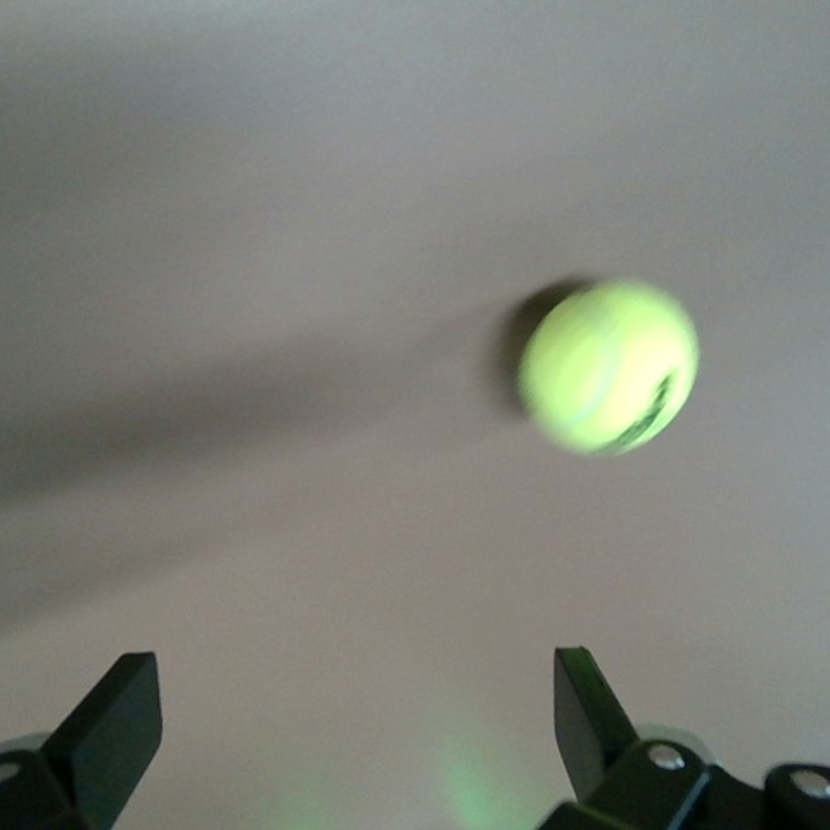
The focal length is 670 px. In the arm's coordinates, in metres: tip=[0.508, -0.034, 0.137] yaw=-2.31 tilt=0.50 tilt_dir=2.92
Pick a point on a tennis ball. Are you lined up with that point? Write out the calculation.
Tennis ball: pixel (607, 370)
Spot straight below the gripper: (283, 389)
Offset right in the image ≈ 0.119 m
Offset up in the image ≈ 0.018 m
Image right, in the arm's axes = (cos(yaw), sin(yaw)) = (cos(-2.31), sin(-2.31)) = (-0.674, -0.739)
Image up, in the arm's axes = (-sin(yaw), cos(yaw)) = (0.739, -0.674)
Move = offset right × image right + offset up × image up = 0.119 × (-0.674, -0.739) + 0.018 × (0.739, -0.674) = (-0.067, -0.100) m
New position = tip + move = (0.508, -0.034) + (-0.067, -0.100) = (0.441, -0.134) m
Length of the move = √((-0.067)² + (-0.100)²) = 0.120 m
Lined up (within 0.02 m)? 0.120 ≥ 0.02, so no
